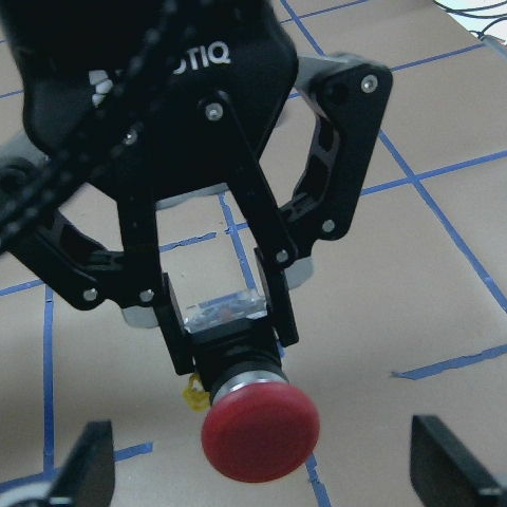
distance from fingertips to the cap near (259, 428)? ~3 millimetres
